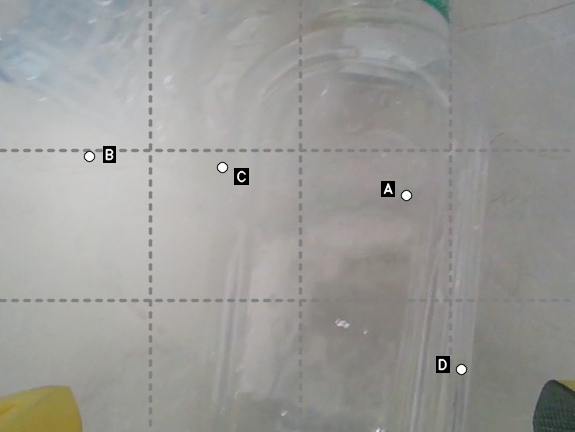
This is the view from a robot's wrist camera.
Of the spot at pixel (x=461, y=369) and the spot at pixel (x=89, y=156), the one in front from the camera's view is the spot at pixel (x=461, y=369).
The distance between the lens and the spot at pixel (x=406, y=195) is 14.5 centimetres.
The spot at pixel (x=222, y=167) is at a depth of 16.1 centimetres.
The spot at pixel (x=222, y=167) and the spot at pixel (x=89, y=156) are 5.3 centimetres apart.
